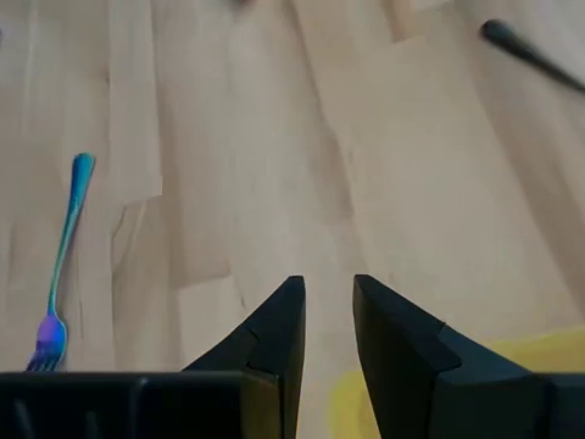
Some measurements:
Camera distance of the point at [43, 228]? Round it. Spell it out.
Thirty-two centimetres
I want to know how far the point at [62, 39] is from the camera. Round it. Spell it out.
Forty centimetres
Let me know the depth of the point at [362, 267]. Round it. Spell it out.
Twenty-six centimetres
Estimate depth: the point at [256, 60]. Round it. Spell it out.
Thirty-four centimetres
